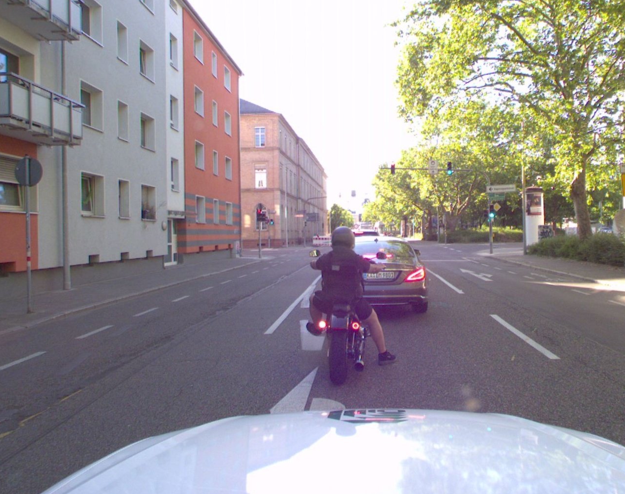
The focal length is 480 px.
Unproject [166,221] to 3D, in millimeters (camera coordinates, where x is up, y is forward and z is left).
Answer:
(1111, 20788, 6038)

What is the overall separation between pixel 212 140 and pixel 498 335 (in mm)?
22905

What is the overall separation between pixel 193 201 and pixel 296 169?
122ft

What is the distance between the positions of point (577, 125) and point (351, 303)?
17.1 meters

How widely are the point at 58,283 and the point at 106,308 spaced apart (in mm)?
3778

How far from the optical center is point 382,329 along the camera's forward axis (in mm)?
5569

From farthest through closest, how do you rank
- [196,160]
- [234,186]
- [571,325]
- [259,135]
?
1. [259,135]
2. [234,186]
3. [196,160]
4. [571,325]

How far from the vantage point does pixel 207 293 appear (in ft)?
43.2

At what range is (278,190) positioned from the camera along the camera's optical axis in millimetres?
49029

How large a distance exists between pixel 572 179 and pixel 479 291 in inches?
530

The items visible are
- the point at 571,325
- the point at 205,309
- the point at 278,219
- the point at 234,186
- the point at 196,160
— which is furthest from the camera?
the point at 278,219

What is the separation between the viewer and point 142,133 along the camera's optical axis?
19.7 meters

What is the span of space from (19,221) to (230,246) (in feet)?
59.0

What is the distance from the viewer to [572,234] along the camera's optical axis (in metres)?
22.4

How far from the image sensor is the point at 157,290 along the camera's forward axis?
14.6m

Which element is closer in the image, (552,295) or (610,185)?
(552,295)

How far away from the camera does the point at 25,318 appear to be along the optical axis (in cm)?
987

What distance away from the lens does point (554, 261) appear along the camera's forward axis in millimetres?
19642

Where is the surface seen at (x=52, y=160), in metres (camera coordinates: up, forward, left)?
(2.34, 13.63, 6.96)

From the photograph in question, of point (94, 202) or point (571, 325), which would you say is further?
point (94, 202)

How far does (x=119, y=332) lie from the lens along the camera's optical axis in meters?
8.33

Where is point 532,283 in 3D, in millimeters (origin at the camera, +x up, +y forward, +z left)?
(-1031, 13251, -6415)

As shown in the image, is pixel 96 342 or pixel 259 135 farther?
pixel 259 135
